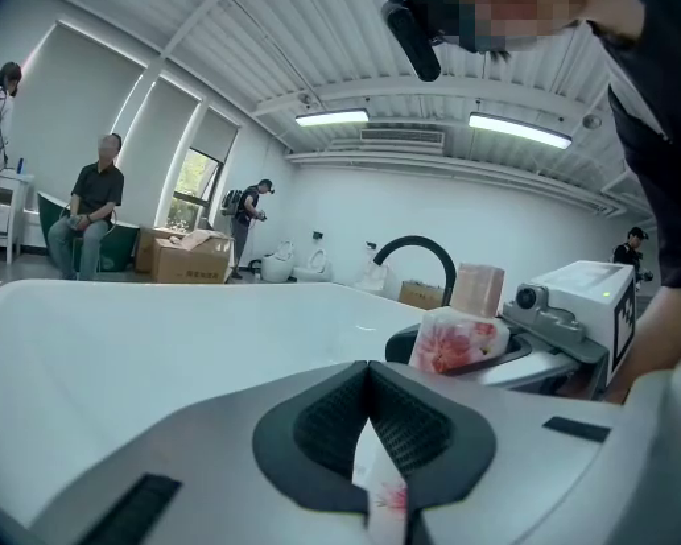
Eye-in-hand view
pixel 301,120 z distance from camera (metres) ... 2.7
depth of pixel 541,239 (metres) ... 2.4
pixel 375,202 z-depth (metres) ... 3.6
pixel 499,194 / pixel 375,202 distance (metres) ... 2.3
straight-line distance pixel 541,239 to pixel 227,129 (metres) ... 6.0
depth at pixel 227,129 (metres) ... 3.0
